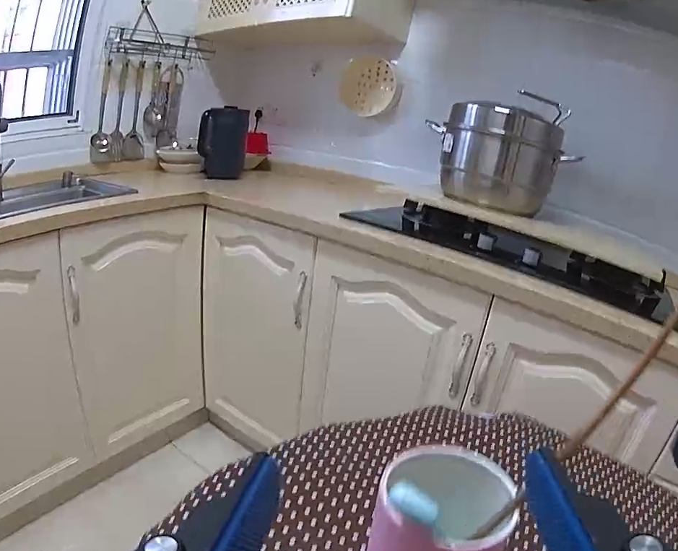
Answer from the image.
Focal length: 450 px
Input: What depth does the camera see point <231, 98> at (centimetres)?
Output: 179.1 centimetres
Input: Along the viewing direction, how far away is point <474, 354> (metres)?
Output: 0.805 metres
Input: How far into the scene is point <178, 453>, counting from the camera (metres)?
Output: 1.262 metres
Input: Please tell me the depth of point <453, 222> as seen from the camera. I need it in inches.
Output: 39.6 inches
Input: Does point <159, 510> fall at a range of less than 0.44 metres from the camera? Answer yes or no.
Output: no
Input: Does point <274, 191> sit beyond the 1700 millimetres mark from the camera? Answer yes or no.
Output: no
